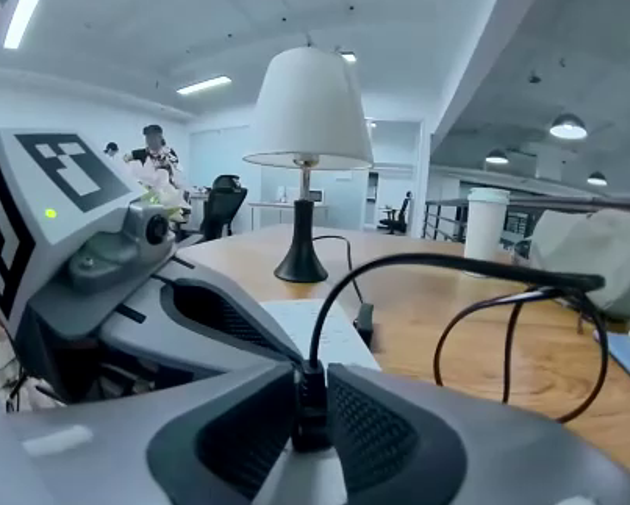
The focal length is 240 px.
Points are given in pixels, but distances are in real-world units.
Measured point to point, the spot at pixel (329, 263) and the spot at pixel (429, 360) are 12.4 in apart.
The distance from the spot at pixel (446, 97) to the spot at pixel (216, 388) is 137.7 in.
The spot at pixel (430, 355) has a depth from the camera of 8.3 in.
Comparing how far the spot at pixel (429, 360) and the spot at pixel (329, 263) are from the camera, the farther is the spot at pixel (329, 263).
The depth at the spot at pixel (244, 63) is 140.4 in.
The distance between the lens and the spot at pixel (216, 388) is 2.9 in.
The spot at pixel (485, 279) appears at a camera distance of 17.4 in.
